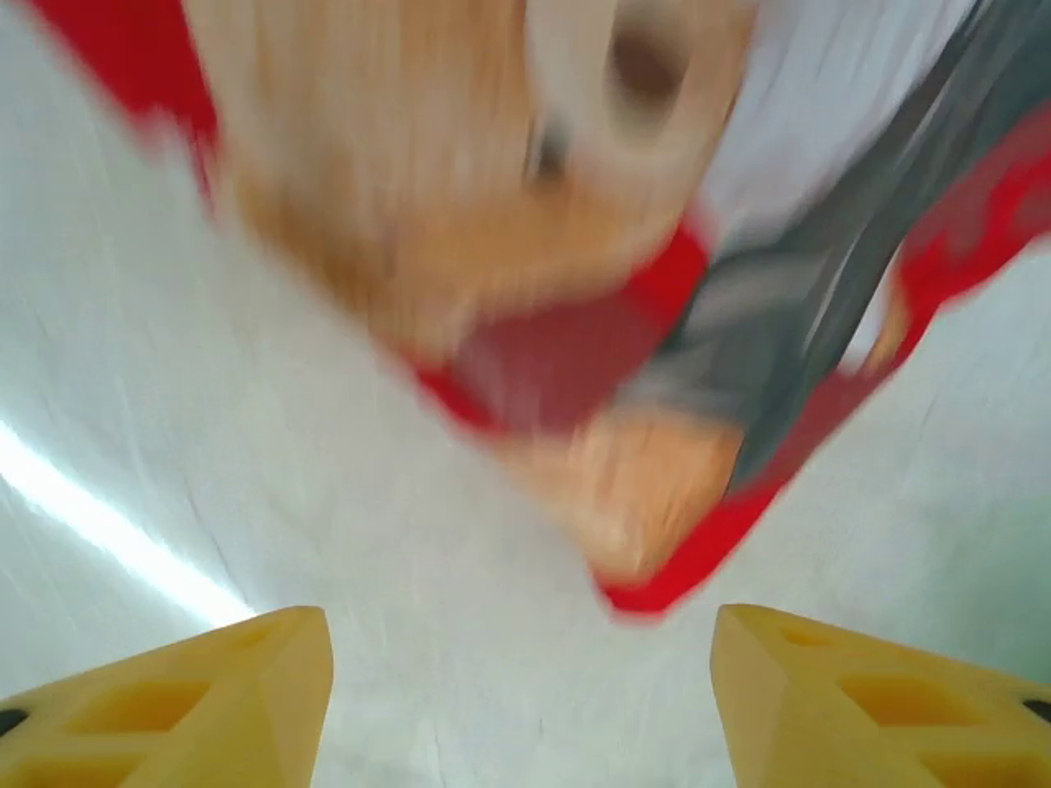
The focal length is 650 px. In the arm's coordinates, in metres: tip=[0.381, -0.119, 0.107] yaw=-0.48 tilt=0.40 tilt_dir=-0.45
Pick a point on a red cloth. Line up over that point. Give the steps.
Red cloth: at (133, 45)
Spot straight below the gripper: (384, 398)
Error right in the picture ≈ -0.039 m
Error up in the picture ≈ 0.080 m
Picture right, in the arm's axes = (cos(yaw), sin(yaw)) = (cos(-0.48), sin(-0.48)) = (0.887, -0.462)
Picture up, in the arm's axes = (-sin(yaw), cos(yaw)) = (0.462, 0.887)
Move = error right · picture right + error up · picture up = -0.039 · (0.887, -0.462) + 0.080 · (0.462, 0.887) = (0.002, 0.089) m
New position = tip + move = (0.381, -0.119) + (0.002, 0.089) = (0.383, -0.030) m
Distance to move = √(0.002² + 0.089²) = 0.089 m
Lined up before moving (within 0.02 m)? 0.089 ≥ 0.02, so no
